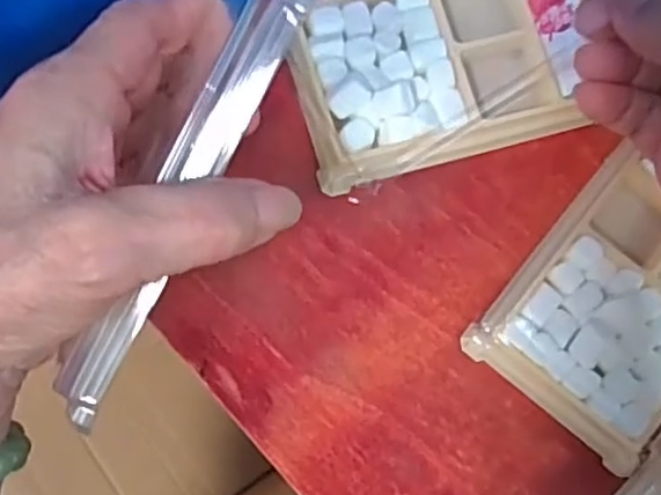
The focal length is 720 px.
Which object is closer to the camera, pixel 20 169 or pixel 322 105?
pixel 20 169

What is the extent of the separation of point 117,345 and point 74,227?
2.01 inches

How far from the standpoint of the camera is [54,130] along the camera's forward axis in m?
0.191

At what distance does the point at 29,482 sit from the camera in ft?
1.910

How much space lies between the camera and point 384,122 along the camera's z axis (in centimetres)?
28.7

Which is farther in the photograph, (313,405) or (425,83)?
(425,83)

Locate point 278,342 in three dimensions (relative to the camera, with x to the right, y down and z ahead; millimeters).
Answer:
(-20, 37, 271)

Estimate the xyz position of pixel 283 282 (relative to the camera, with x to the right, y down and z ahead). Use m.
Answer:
(-0.018, 0.014, 0.278)

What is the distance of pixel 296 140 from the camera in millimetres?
294

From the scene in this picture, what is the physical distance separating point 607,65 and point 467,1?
7.6cm

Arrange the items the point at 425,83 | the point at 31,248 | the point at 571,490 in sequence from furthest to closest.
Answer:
the point at 425,83
the point at 571,490
the point at 31,248

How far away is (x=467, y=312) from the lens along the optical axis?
0.914ft

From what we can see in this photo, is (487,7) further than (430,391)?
Yes

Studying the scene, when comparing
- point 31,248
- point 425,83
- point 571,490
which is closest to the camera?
point 31,248

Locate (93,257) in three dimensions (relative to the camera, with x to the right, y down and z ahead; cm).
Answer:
(-5.6, 0.3, 17.0)

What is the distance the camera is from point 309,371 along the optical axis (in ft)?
0.878

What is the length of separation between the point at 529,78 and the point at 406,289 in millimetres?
100

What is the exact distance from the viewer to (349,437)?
10.28 inches

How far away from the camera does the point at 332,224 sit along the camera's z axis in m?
0.285

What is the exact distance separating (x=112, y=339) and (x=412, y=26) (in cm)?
17.5

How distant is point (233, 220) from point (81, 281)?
0.130 ft

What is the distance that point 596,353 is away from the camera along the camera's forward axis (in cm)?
26.6

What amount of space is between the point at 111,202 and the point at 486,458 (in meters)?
0.166
